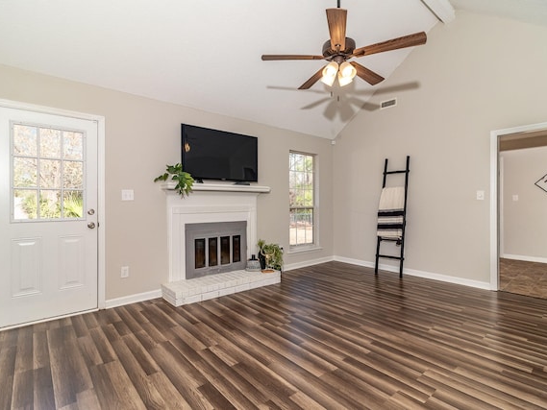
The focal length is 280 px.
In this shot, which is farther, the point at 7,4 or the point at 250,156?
the point at 250,156

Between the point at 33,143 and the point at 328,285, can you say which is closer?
the point at 33,143

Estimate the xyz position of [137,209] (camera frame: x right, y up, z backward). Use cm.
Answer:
(-162, -6, -325)

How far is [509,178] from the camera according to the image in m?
5.83

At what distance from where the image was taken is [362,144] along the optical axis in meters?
5.08

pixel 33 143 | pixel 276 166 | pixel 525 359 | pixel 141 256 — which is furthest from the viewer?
pixel 276 166

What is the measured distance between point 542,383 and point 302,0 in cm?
373

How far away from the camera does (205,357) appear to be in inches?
81.3

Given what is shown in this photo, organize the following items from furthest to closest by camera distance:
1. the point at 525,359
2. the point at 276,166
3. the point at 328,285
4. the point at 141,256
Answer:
the point at 276,166
the point at 328,285
the point at 141,256
the point at 525,359

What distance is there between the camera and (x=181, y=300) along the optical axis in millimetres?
3133

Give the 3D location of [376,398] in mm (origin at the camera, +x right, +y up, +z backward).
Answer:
(599, -1135, -1639)

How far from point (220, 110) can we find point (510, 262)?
19.5 feet

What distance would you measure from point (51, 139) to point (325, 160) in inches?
167

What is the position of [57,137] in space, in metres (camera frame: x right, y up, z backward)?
(-2.24, 0.70, -2.80)

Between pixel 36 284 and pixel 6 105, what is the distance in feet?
5.68

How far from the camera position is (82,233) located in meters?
2.92

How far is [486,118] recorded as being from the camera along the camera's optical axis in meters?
3.76

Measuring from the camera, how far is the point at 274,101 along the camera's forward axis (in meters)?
4.17

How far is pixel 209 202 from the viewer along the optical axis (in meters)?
3.83

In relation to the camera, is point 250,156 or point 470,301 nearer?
point 470,301

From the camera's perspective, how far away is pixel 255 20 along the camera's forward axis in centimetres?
294

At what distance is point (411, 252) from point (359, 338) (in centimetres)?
260

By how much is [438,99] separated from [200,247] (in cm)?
407
